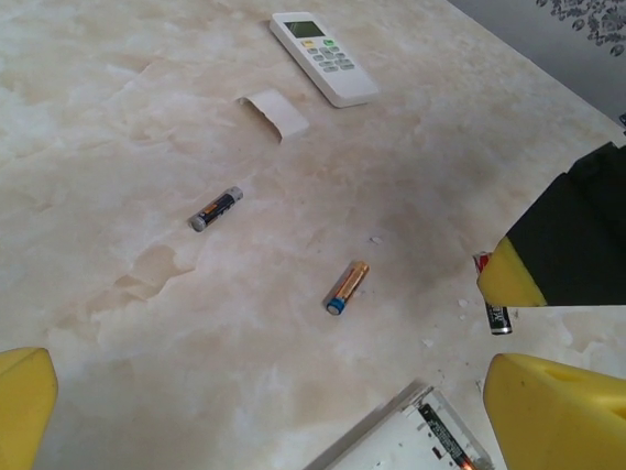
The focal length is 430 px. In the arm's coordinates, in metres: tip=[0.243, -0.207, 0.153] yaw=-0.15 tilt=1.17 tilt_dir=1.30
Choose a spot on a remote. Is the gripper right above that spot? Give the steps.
Remote: at (417, 448)
Where the gripper would land: below the image
Gap right in the image ≈ 0.113 m
Gap up in the image ≈ 0.014 m
Image right, in the arm's axes = (cos(yaw), sin(yaw)) = (cos(-0.15), sin(-0.15)) = (0.989, -0.149)
Image up, in the arm's axes = (-sin(yaw), cos(yaw)) = (0.149, 0.989)
Move = gap right × image right + gap up × image up = 0.113 × (0.989, -0.149) + 0.014 × (0.149, 0.989) = (0.114, -0.003) m
Goal = tip + move = (0.243, -0.207) + (0.114, -0.003) = (0.357, -0.210) m
Length of the move = √(0.114² + (-0.003)²) = 0.114 m
Lined up (within 0.02 m)? 0.114 ≥ 0.02, so no
